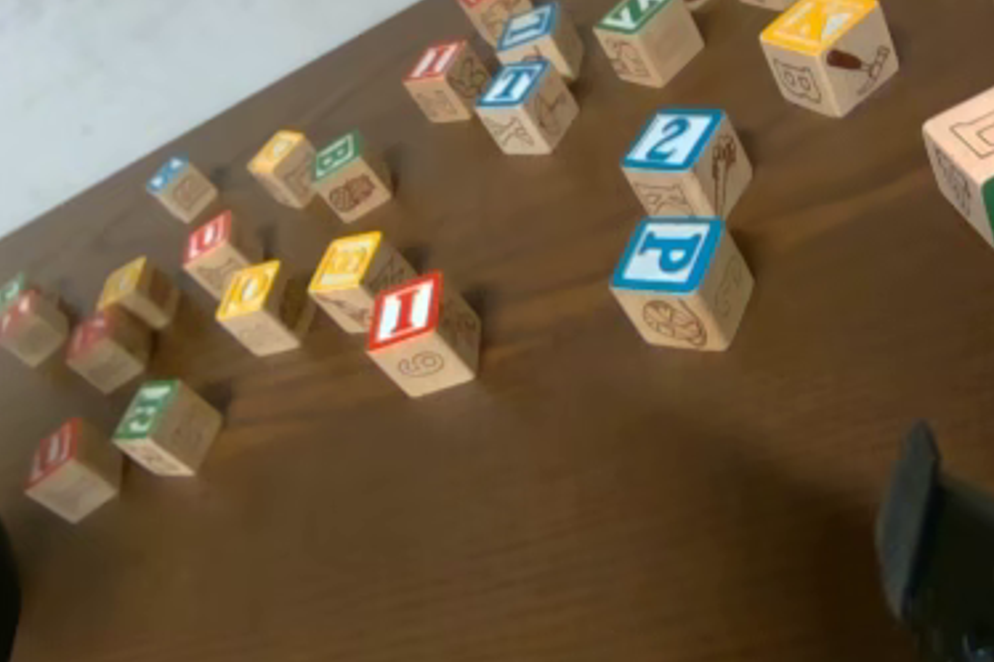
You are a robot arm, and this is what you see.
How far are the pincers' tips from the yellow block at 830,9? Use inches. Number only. 10.9
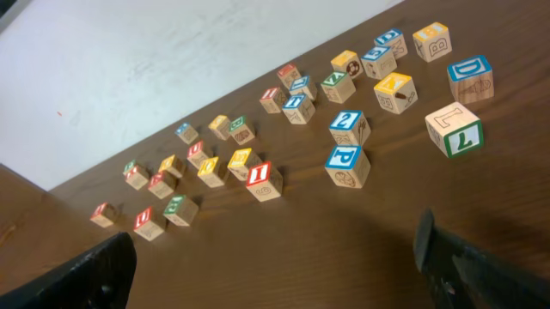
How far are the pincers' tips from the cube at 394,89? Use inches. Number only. 10.3
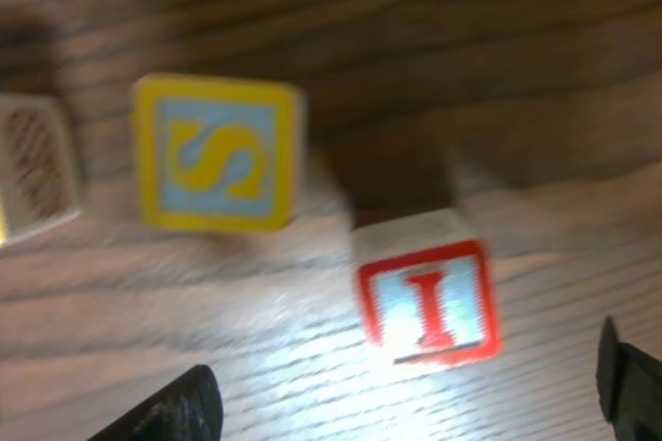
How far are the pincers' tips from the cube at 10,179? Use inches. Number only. 3.6
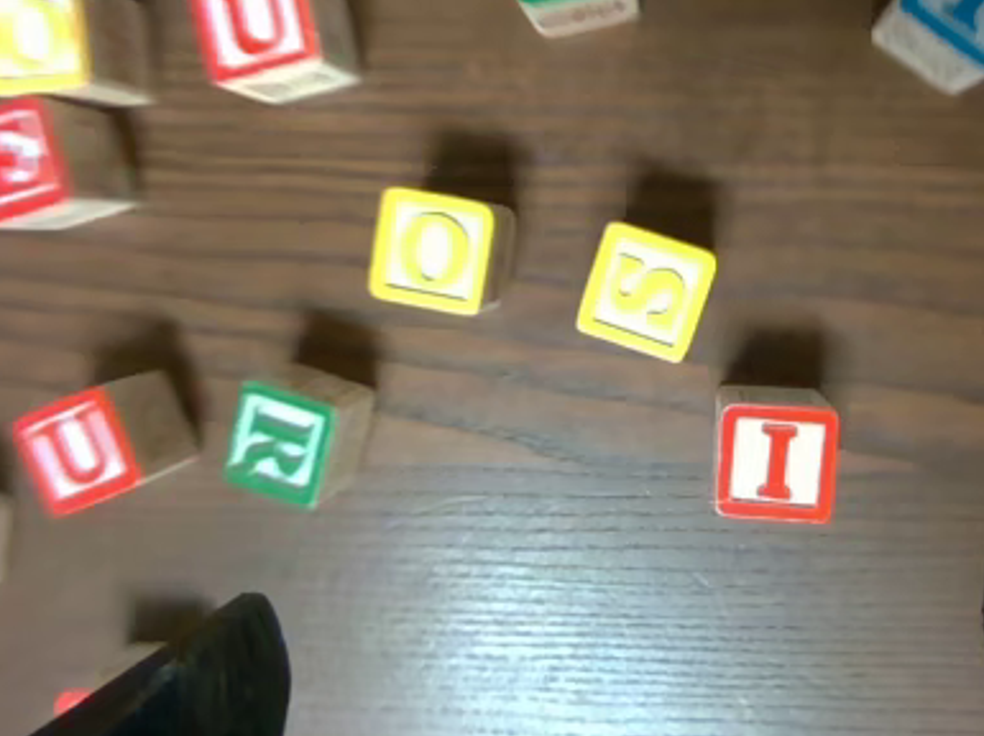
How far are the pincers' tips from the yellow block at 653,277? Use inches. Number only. 5.2
